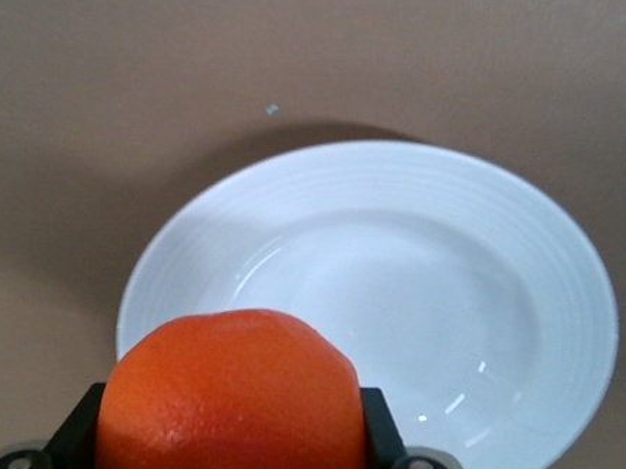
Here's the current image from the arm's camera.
Need the farther of point x=271, y=342 and point x=445, y=265 from the camera.
=> point x=445, y=265
in the picture how much farther away point x=484, y=183 is than point x=203, y=415
[mm]
=> about 113 mm
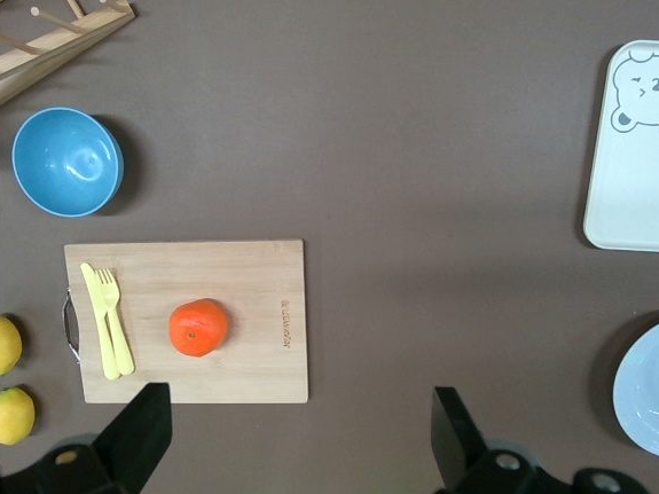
Need the farther of point x=188, y=410 and point x=386, y=40 from the camera.
=> point x=188, y=410
